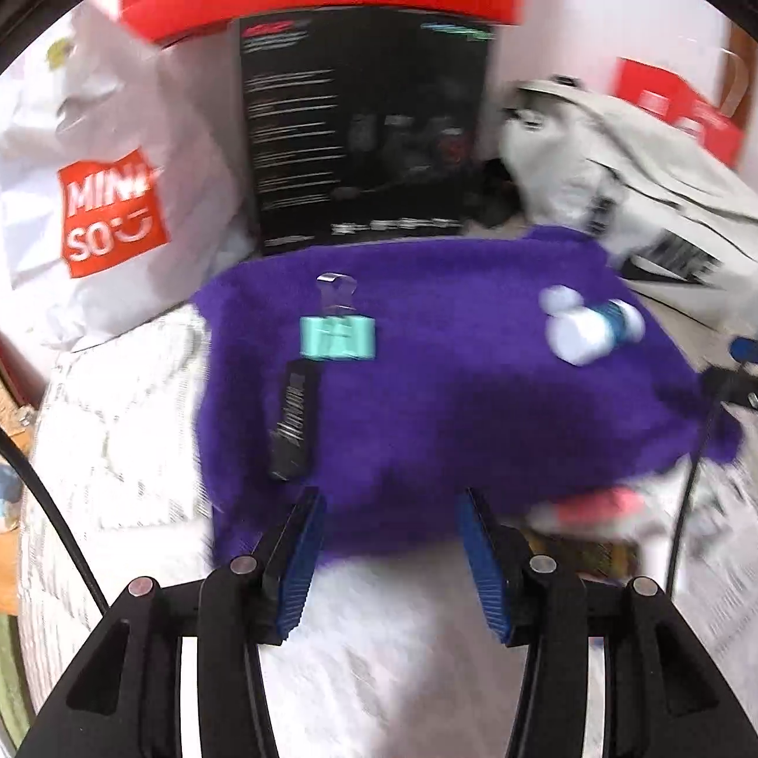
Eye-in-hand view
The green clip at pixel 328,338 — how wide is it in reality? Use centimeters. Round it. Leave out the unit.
3
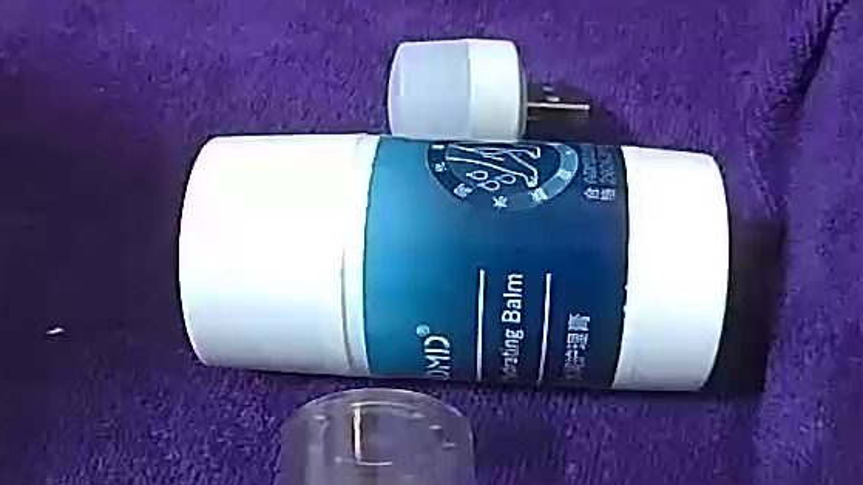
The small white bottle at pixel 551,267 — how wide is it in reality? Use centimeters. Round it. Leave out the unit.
3
